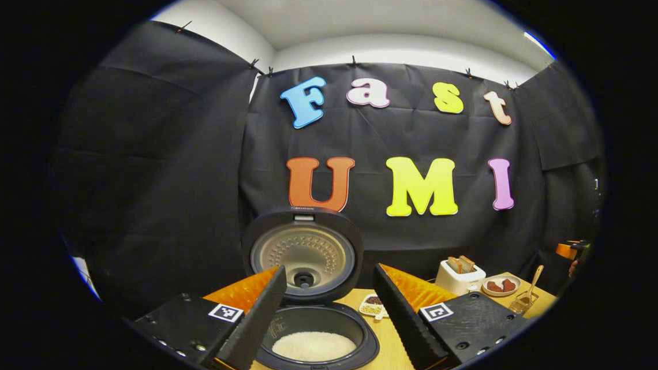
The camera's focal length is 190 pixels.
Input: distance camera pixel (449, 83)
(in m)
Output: 0.724 meters
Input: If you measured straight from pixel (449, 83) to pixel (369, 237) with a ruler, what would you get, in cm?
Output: 104.7 centimeters
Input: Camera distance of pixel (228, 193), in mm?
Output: 822 millimeters
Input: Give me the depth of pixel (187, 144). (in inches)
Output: 24.3 inches
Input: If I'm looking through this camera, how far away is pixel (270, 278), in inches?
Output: 4.7 inches
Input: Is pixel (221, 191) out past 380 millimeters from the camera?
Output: Yep
